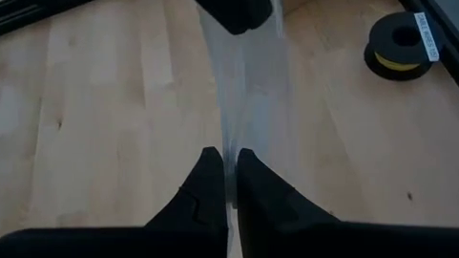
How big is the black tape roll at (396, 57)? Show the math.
Physical size ≈ 7.0 cm
Edges: (383, 18), (404, 79)
Size in pixels = √((404 − 383)² + (79 − 18)²) = 65 px
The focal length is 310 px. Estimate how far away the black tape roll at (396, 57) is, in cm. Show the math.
Distance = focal length × physical size ÷ size in pixels = 310 × 7.0 ÷ 65 = 33.4 cm
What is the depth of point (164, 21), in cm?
47.7
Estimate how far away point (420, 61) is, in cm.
30.5
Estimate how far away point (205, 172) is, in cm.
8.4
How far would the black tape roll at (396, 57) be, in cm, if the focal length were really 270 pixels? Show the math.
Distance = focal length × physical size ÷ size in pixels = 270 × 7.0 ÷ 65 = 29.1 cm
